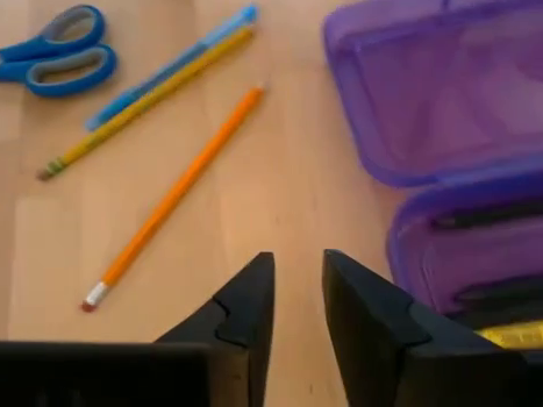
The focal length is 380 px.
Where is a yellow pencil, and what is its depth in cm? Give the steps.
Pixel: (112, 127)
Edges: (38, 178), (253, 27)
Span in the image = √((253 − 38)² + (178 − 27)²) = 263 px
Physical span ≈ 18.7 cm
Distance = focal length × physical span / span in the image = 380 × 18.7 / 263 = 27.0 cm
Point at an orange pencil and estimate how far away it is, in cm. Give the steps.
Pixel: (171, 199)
Edges: (84, 311), (261, 86)
Span in the image = √((261 − 84)² + (311 − 86)²) = 286 px
Physical span ≈ 18.3 cm
Distance = focal length × physical span / span in the image = 380 × 18.3 / 286 = 24.3 cm
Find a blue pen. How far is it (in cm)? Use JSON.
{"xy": [245, 16], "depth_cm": 27.5}
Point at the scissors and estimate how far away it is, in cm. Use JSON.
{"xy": [44, 56], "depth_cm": 28.6}
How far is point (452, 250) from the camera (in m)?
0.21
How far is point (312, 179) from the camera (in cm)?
23.7
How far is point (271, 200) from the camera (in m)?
0.24
